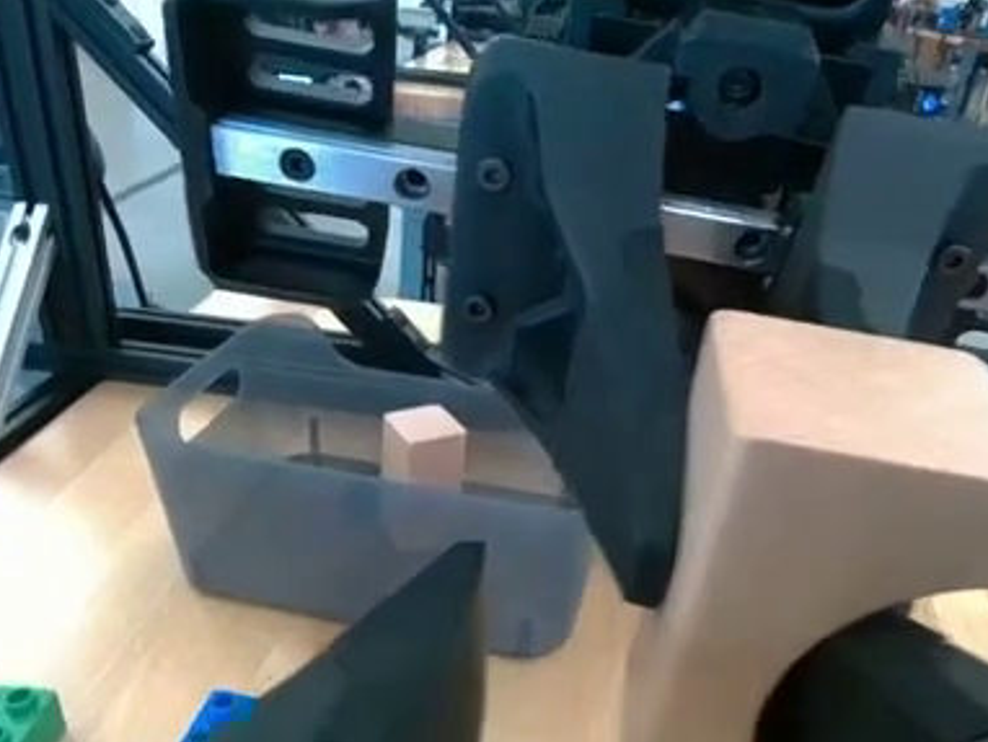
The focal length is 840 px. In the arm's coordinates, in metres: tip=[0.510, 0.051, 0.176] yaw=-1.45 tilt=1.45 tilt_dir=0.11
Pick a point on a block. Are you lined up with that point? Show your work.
Block: at (852, 523)
Where the gripper would land if lowered straight down: (620, 577)
Offset right in the image ≈ 0.015 m
Offset up in the image ≈ -0.025 m, after correcting for the viewing angle (in raw pixels, the point is above the landing spot)
Image right, in the arm's axes = (cos(yaw), sin(yaw)) = (cos(-1.45), sin(-1.45)) = (0.121, -0.993)
Image up, in the arm's axes = (-sin(yaw), cos(yaw)) = (0.993, 0.121)
Move = offset right * image right + offset up * image up = 0.015 * (0.121, -0.993) + (-0.025) * (0.993, 0.121) = (-0.023, -0.018) m
Target = tip + move = (0.510, 0.051) + (-0.023, -0.018) = (0.487, 0.033) m
Length of the move = sqrt((-0.023)^2 + (-0.018)^2) = 0.029 m
Lined up (within 0.02 m)? 0.029 >= 0.02, so no
